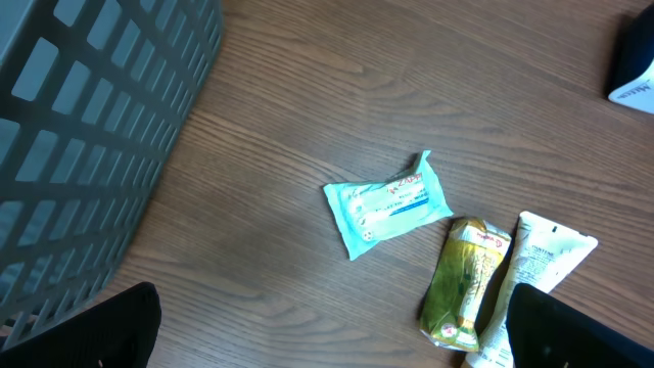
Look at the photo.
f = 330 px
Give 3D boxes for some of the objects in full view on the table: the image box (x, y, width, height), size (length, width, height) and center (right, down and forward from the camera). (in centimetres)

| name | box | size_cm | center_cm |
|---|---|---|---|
| light blue tissue packet | [324, 150, 129, 111] | [12.3, 8.1, 3.5] | [6.9, 2.1, 36.4] |

